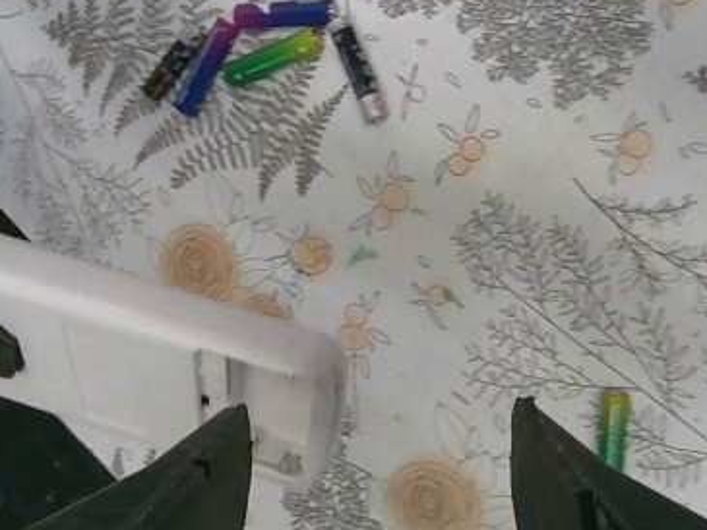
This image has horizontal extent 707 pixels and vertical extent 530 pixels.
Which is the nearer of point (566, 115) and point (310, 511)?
point (566, 115)

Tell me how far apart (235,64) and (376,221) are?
88 mm

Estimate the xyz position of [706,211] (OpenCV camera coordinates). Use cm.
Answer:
(12.5, -1.9, 26.5)

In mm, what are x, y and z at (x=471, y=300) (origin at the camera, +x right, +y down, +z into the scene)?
(47, 14, 299)

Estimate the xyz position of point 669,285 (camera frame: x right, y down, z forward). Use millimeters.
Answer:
(114, 7, 271)

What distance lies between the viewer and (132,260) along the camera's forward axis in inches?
14.19

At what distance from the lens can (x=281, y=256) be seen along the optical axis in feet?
1.08

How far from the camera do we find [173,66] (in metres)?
0.34

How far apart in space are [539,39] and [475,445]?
0.519 feet

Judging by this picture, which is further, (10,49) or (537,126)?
(10,49)

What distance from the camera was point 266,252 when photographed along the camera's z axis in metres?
0.33

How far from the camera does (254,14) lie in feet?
1.04

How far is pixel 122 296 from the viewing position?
7.00 inches

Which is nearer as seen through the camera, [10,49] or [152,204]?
[152,204]

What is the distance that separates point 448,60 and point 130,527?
9.69 inches

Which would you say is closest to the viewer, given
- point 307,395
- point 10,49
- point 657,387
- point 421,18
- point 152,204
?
point 307,395

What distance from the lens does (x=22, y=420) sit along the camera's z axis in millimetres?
396

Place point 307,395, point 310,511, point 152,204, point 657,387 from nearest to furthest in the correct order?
point 307,395 < point 657,387 < point 310,511 < point 152,204

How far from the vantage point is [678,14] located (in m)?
0.27

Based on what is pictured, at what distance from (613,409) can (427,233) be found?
9.8 cm

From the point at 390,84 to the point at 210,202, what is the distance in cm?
9.6

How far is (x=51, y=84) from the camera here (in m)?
0.37

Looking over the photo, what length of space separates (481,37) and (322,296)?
0.397ft
